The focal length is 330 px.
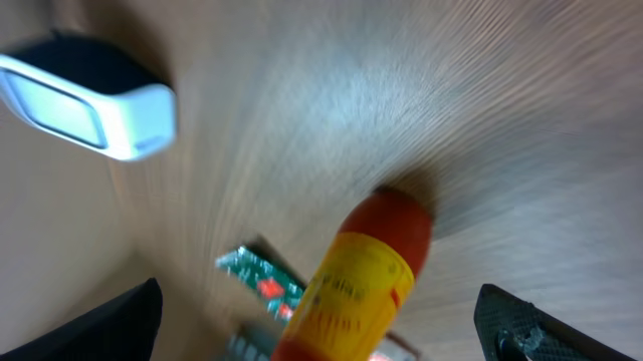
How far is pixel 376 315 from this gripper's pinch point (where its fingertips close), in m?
0.095

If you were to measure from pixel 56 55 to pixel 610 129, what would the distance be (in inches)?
15.24

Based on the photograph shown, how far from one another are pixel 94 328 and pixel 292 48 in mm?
179

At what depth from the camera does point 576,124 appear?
0.146 m

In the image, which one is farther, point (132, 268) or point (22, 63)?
point (132, 268)

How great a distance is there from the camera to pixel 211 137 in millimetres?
319

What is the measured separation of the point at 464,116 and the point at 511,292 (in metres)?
0.143

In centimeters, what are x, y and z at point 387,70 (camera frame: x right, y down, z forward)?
(3.8, -6.0, 17.9)

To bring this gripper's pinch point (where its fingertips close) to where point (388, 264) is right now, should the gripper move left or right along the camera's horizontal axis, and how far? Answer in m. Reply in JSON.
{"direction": "right", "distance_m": 0.040}

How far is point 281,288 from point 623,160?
14.75 inches

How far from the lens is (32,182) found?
1.469 ft

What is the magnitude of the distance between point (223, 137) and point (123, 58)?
0.121 meters

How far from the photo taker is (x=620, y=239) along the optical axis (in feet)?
0.548

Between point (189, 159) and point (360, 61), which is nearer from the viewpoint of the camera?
point (360, 61)

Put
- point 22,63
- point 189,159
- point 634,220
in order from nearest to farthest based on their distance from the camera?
point 634,220, point 22,63, point 189,159

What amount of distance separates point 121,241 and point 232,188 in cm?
65.7

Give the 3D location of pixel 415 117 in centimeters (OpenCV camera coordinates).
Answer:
(5.6, -3.5, 18.7)

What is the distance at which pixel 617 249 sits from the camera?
0.171m

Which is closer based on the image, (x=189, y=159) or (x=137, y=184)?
(x=189, y=159)

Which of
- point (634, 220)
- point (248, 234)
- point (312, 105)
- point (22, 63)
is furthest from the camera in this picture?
point (248, 234)

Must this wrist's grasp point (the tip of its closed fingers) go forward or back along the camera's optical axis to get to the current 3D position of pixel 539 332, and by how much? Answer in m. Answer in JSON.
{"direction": "back", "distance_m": 0.027}

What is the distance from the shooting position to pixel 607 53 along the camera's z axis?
0.126 meters

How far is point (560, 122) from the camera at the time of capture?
0.149m

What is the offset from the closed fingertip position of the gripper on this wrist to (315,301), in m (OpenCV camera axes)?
(-0.001, 0.033, 0.085)

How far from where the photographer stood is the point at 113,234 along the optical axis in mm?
775

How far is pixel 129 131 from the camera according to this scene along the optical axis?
295mm

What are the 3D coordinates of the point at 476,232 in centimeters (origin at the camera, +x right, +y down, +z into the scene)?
(10.5, 3.5, 21.5)
